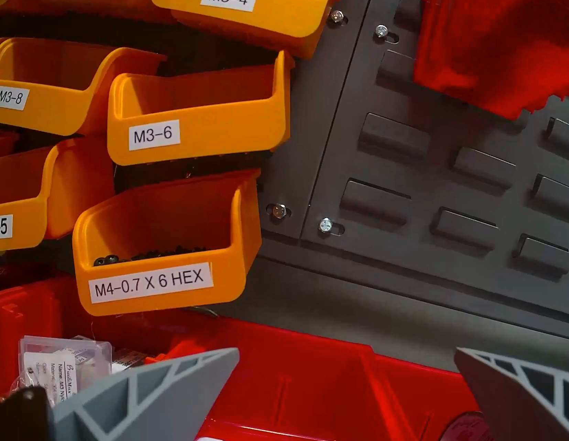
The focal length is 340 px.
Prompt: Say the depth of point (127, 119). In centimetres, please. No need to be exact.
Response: It's roughly 17 cm from the lens.

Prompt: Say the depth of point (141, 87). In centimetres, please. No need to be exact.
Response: It's roughly 20 cm from the lens.

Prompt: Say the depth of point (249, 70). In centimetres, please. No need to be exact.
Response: It's roughly 22 cm from the lens.

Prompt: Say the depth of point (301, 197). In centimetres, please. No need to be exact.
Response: It's roughly 25 cm from the lens.

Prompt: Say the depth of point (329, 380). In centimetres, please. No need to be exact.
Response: It's roughly 21 cm from the lens.

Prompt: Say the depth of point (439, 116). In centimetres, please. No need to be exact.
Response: It's roughly 24 cm from the lens.

